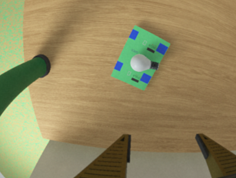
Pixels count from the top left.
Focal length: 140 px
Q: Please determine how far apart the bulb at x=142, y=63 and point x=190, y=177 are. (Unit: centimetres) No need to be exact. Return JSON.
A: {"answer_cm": 61}
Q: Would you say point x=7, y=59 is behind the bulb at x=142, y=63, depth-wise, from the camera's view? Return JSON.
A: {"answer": true}
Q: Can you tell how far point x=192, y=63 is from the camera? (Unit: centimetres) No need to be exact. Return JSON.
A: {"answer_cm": 42}
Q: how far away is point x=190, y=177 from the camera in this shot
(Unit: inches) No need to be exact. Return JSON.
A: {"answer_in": 20}
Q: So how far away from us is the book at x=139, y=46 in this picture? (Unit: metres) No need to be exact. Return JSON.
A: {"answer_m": 0.41}
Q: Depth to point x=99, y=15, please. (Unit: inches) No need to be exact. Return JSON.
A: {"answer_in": 16}
